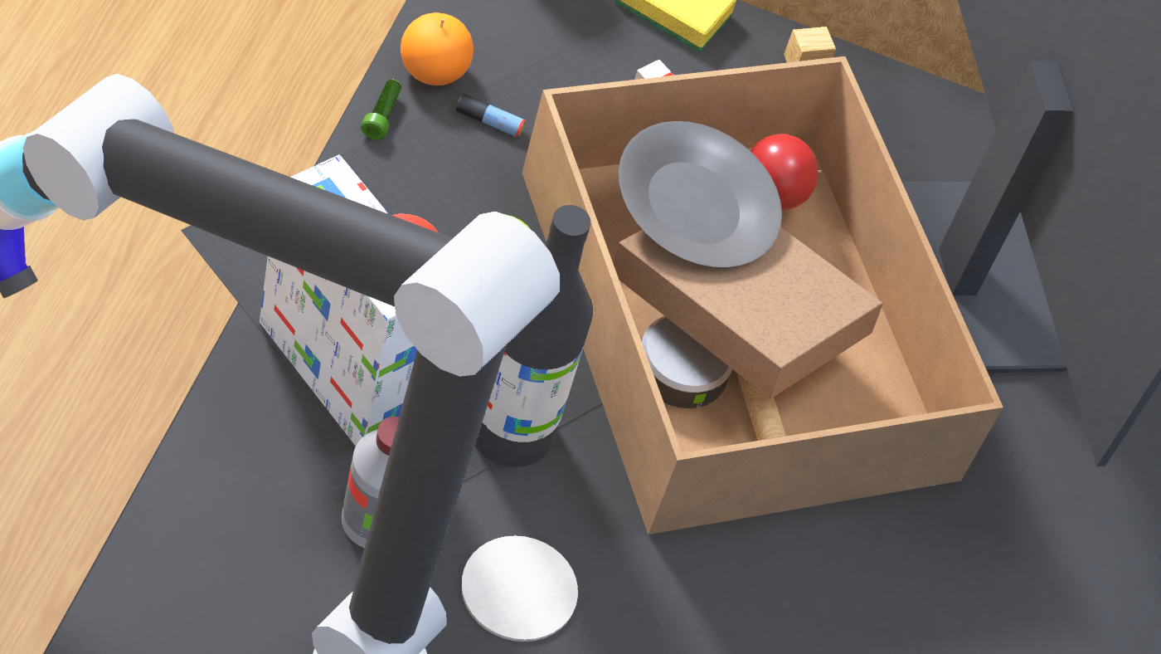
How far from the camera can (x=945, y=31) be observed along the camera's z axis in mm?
2647

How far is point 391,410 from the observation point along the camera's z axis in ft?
6.844

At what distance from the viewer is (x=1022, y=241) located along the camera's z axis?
237.3 cm

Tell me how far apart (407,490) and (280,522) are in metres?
0.390

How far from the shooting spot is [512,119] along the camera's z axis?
2336 millimetres

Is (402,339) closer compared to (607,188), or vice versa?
(402,339)

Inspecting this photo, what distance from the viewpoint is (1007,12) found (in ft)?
7.376

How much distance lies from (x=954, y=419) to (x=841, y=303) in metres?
0.154

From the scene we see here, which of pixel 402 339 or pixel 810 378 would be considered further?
pixel 810 378

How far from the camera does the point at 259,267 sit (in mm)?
2206

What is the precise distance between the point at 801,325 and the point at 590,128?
29.3cm

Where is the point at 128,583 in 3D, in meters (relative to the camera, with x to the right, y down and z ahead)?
(-0.367, 0.208, 2.002)

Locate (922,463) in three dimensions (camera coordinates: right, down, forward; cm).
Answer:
(29.9, 11.9, 215.7)

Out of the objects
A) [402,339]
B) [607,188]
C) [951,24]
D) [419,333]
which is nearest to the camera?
[419,333]

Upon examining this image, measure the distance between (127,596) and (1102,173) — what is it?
0.875 meters

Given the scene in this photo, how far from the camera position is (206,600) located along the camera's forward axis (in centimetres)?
200.6

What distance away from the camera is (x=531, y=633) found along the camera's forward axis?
6.684 feet
